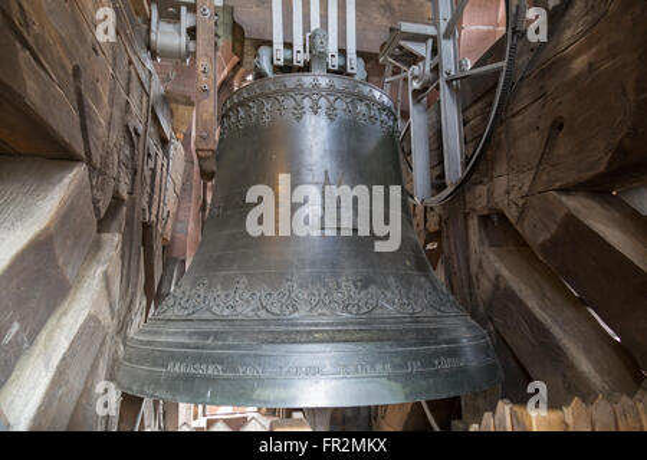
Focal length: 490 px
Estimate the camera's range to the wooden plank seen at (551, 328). ~235.7 centimetres
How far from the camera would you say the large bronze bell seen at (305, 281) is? ~194.2 centimetres
